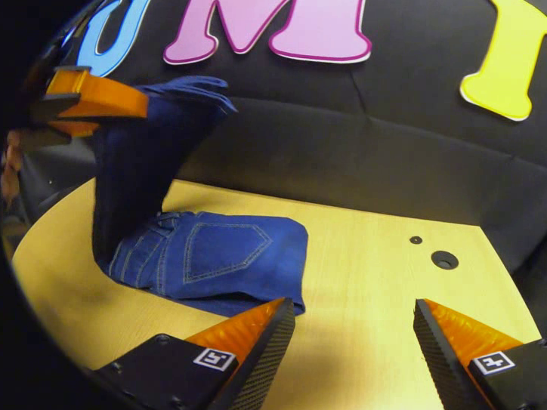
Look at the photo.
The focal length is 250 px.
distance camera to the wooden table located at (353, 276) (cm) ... 35
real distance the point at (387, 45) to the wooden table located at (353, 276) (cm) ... 40
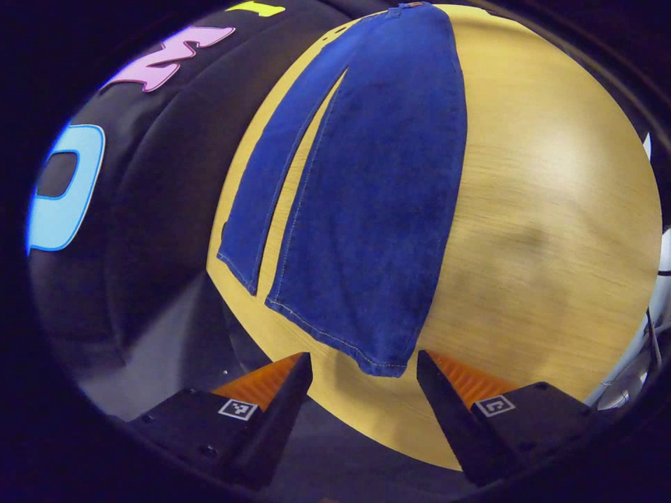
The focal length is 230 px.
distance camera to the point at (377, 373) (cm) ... 15
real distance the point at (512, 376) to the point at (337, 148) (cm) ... 27
